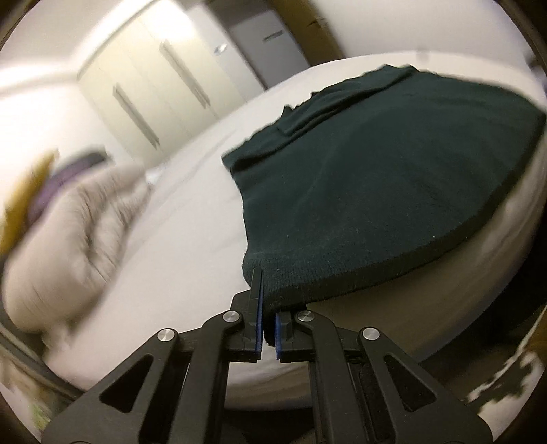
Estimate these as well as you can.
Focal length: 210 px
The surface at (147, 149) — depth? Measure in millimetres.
about 2241 millimetres
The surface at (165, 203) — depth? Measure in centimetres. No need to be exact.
about 59 centimetres
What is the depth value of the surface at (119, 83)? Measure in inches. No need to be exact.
about 66 inches
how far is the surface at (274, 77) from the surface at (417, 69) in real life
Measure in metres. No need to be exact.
about 3.35 metres
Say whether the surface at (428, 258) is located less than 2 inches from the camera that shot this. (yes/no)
no
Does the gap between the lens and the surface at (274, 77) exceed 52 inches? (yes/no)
yes
